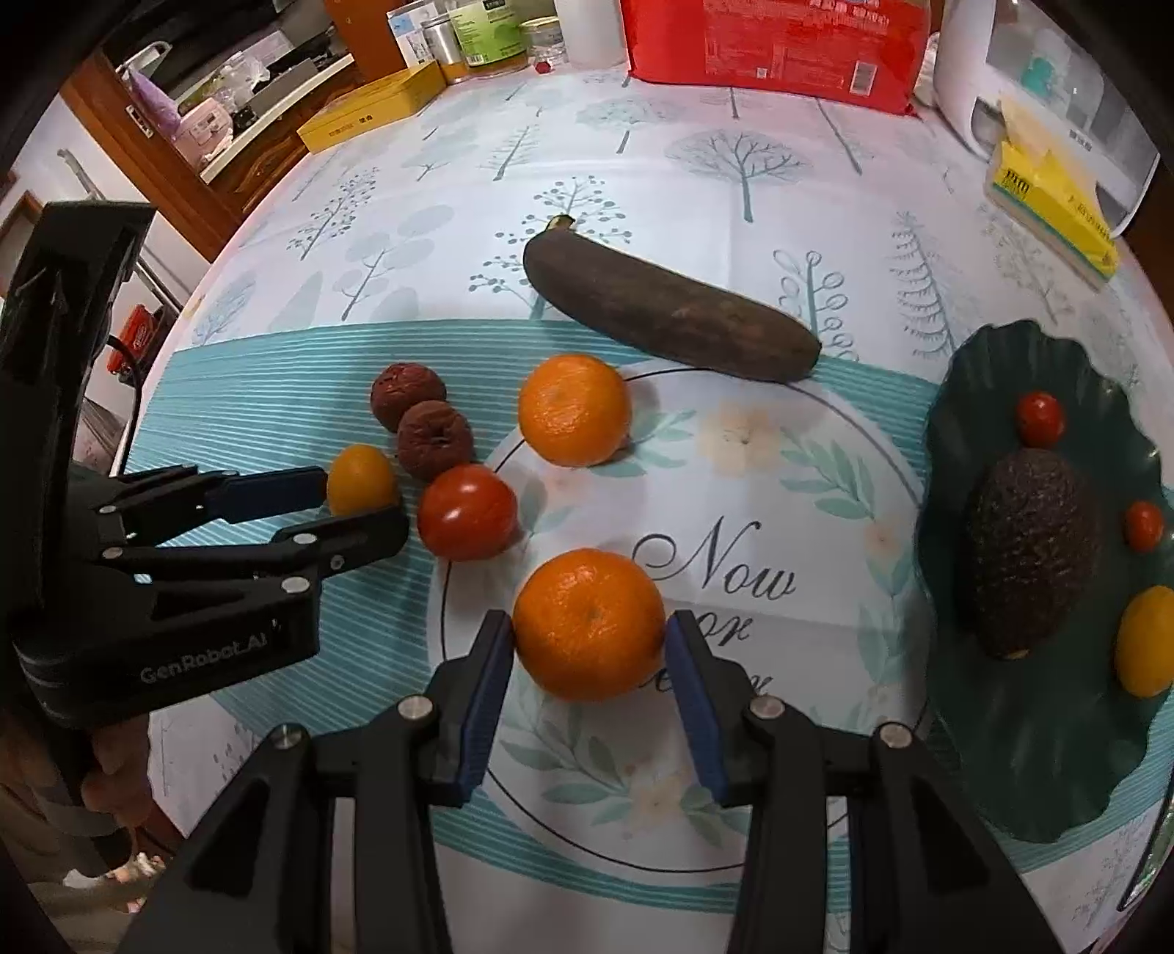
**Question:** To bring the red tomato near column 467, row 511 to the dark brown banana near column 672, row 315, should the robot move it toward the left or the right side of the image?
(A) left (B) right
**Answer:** B

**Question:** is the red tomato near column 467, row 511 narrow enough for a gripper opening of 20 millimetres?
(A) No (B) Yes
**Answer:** A

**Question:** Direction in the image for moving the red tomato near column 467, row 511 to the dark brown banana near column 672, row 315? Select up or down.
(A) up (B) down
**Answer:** A

